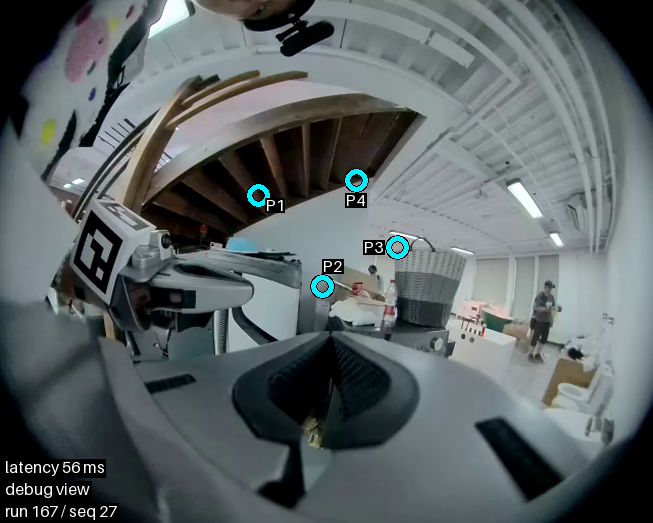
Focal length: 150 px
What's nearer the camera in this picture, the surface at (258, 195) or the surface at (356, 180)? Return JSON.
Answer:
{"estimate": "surface at (258, 195)"}
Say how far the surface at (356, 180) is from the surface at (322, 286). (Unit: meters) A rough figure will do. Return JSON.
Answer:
{"estimate_m": 1.6}
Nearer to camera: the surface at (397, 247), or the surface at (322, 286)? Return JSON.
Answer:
{"estimate": "surface at (322, 286)"}
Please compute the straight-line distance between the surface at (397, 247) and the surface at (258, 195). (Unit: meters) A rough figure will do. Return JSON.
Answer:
{"estimate_m": 4.8}
